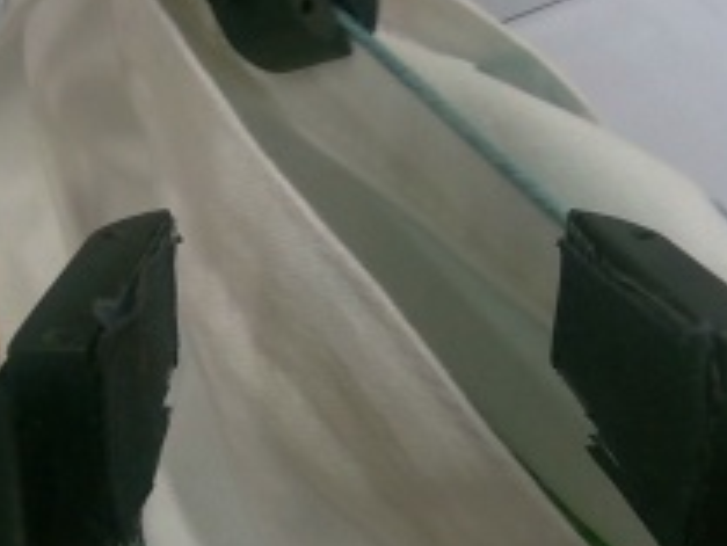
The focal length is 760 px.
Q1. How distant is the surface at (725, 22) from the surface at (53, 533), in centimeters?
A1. Approx. 34.7 cm

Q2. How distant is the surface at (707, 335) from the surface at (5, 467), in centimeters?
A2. Approx. 6.3 cm

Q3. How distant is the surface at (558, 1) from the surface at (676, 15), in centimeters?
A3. Approx. 5.1 cm

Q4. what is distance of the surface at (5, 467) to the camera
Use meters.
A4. Approx. 0.057 m

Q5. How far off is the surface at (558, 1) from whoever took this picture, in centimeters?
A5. Approx. 33.2 cm

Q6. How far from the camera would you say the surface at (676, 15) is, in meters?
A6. Approx. 0.333 m

